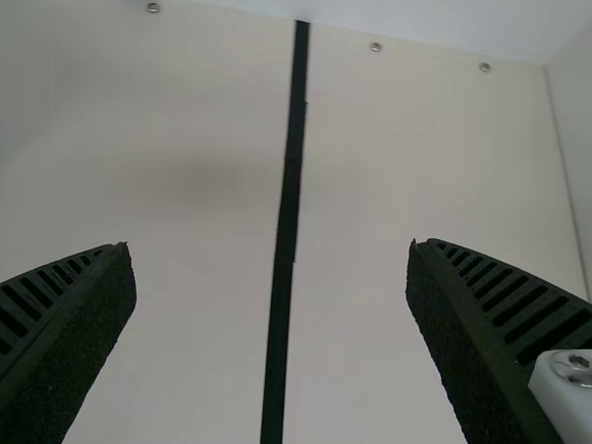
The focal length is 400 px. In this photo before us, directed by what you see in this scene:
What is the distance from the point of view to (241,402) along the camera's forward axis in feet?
1.043

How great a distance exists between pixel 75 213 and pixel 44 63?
0.555 feet

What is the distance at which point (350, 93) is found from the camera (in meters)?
0.445

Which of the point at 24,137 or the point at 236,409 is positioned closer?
the point at 236,409

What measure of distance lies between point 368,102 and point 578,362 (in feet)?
1.356

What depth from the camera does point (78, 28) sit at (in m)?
0.422

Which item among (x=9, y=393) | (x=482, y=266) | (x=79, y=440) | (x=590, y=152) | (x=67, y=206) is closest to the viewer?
(x=9, y=393)

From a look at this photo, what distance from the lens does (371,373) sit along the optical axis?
0.341m

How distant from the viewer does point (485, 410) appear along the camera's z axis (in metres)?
0.069

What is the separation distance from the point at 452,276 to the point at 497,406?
3.5 centimetres

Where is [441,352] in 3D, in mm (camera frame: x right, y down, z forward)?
(33, 30, 90)

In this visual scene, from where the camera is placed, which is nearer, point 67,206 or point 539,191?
point 67,206

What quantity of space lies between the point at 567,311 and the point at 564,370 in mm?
21

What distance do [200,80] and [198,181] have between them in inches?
4.61

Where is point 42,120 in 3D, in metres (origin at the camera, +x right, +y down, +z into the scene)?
(-0.240, -0.096, 0.378)

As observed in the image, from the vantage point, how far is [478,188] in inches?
16.76

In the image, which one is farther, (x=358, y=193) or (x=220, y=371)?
(x=358, y=193)

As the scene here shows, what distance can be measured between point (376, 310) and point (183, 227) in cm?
18.9

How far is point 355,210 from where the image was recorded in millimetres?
394

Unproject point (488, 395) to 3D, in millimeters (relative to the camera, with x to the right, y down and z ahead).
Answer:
(33, 30, 68)

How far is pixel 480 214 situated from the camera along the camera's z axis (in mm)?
415

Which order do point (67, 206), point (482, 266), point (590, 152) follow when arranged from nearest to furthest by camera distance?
point (482, 266)
point (67, 206)
point (590, 152)

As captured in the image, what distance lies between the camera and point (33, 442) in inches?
2.68
